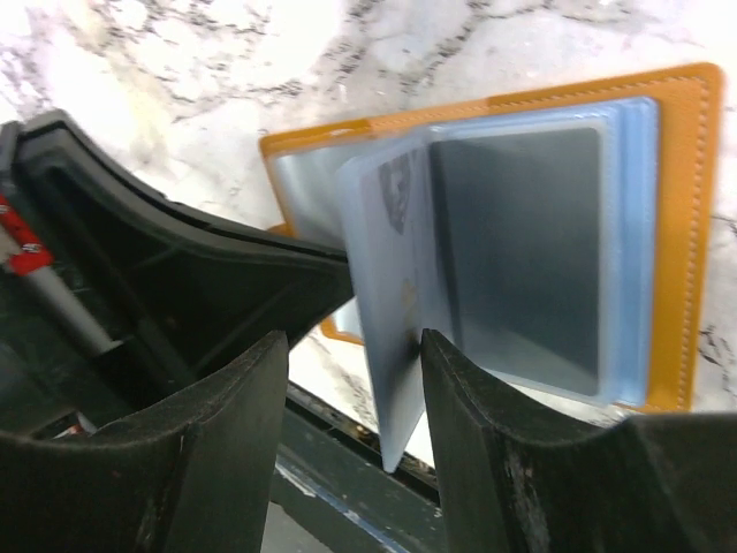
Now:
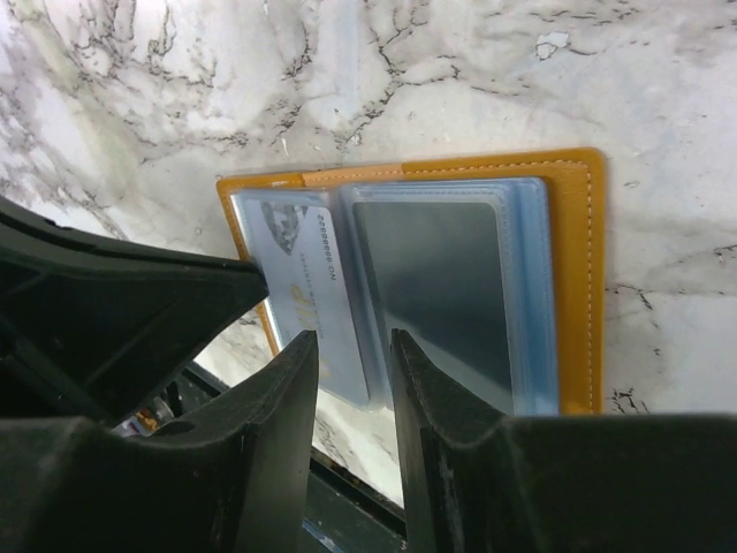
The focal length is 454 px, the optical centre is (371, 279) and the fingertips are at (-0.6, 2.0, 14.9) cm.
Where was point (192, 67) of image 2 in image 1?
[243, 14]
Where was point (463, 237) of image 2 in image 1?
[557, 171]
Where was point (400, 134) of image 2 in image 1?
[477, 72]
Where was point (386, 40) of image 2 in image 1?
out of view
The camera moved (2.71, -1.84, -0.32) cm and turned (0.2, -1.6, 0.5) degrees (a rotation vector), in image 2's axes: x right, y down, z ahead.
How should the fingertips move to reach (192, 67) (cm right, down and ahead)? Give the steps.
Match in image 1: (243, 14)
Lens distortion: small
With the camera's turn undone = (243, 14) rotated by (-0.2, 1.6, -0.5) degrees = (255, 19)
Disparity in x = 255 - 192 = 63 px
Pixels from centre = 255 - 371 = -116 px
Depth = (focal length * move right - pixels from centre * move ahead) / disparity = (454 * 2.71 - (-116) * (-0.32)) / 63 = (1230.34 - 37.12) / 63 = 1193.22 / 63 = 18.9 cm
Right of the camera = (x - centre x) * depth / focal length = (192 - 371) * 18.9 / 454 = -7.5 cm
Down from the camera = (y - centre y) * depth / focal length = (67 - 279) * 18.9 / 454 = -8.8 cm
From the fingertips = (right, down, depth) - fingertips = (-7.5, -8.8, 18.9) - (-0.6, 2.0, 14.9) = (-6.9, -10.8, 4.0) cm
Between the fingers? no
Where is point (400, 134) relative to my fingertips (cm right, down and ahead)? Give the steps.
Match in image 1: (477, 72)
Lens distortion: small
With the camera's turn undone = (477, 72) rotated by (-0.2, 1.6, -0.5) degrees = (488, 72)
Disparity in x = 488 - 400 = 88 px
Pixels from centre = 488 - 371 = 117 px
Depth = (focal length * move right - pixels from centre * move ahead) / disparity = (454 * 2.71 - 117 * (-0.32)) / 88 = (1230.34 - (-37.44)) / 88 = 1267.78 / 88 = 14.4 cm
Right of the camera = (x - centre x) * depth / focal length = (400 - 371) * 14.4 / 454 = 0.9 cm
Down from the camera = (y - centre y) * depth / focal length = (134 - 279) * 14.4 / 454 = -4.6 cm
From the fingertips = (right, down, depth) - fingertips = (0.9, -4.6, 14.4) - (-0.6, 2.0, 14.9) = (1.5, -6.6, -0.5) cm
Between the fingers? no
